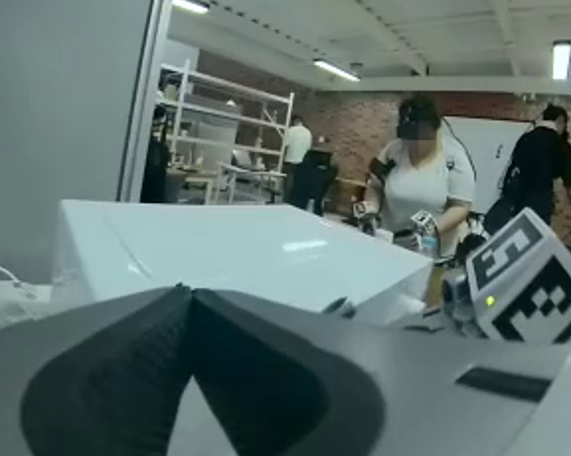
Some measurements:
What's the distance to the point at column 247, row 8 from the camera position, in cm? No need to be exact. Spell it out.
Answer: four hundred two centimetres
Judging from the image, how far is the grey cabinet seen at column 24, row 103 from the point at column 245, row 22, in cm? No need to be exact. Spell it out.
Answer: five hundred seventeen centimetres
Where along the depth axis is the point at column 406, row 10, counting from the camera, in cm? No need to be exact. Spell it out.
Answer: three hundred sixty-three centimetres
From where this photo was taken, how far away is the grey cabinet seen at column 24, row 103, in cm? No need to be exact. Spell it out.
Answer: fifty centimetres
